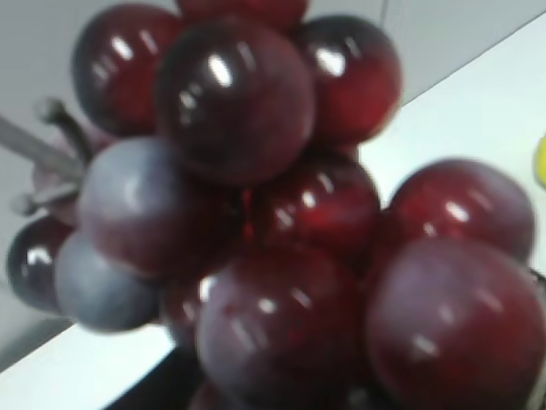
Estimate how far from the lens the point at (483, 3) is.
Estimated at 60.2 cm.
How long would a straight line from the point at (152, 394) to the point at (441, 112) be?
Estimated: 60.4 cm.
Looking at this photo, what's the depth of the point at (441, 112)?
Roughly 61.8 cm.
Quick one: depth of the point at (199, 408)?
I'd say 7.6 cm.
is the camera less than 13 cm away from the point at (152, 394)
Yep
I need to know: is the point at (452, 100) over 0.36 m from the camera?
Yep
